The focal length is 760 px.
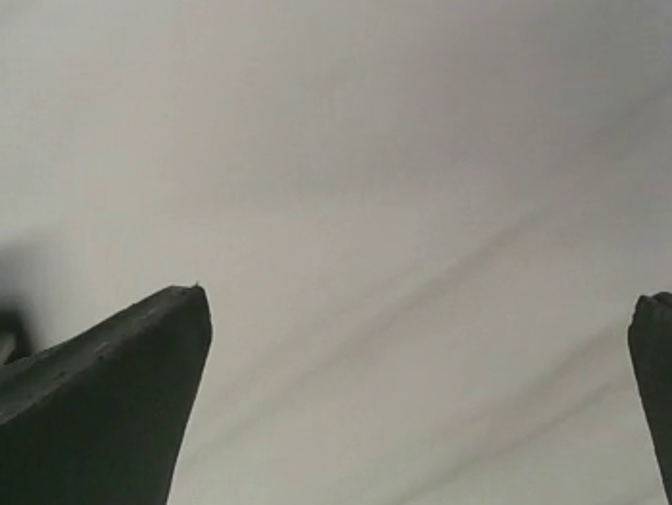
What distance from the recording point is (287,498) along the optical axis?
254mm

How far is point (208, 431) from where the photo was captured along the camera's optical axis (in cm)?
26.6

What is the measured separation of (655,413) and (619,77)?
12.2 cm

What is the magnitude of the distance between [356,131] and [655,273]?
0.344 ft

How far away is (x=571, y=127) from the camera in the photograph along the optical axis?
0.223 m

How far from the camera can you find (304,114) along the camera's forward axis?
0.256 metres

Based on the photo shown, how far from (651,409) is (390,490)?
12.2cm

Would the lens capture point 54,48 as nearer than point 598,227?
No

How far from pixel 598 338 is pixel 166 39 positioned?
18.2 centimetres

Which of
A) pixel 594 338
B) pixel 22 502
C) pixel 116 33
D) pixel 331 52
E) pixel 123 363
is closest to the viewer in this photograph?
pixel 22 502

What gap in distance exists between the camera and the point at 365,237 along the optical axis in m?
0.247

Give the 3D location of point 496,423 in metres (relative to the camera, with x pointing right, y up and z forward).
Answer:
(0.049, -0.052, 0.229)

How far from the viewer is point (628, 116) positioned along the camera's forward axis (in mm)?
216

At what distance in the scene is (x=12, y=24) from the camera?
0.302 m

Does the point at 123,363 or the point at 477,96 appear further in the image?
the point at 477,96

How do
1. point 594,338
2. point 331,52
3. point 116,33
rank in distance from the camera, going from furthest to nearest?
point 116,33 > point 331,52 > point 594,338

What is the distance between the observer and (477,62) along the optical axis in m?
0.234

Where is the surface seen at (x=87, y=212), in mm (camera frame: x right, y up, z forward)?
(-89, 15, 287)

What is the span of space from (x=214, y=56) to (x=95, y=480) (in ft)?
0.625

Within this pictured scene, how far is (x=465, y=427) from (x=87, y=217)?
0.511 ft

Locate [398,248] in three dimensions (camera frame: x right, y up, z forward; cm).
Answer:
(2.0, 0.1, 24.2)

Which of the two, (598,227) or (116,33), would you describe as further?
(116,33)

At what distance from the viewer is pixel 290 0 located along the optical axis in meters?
0.258
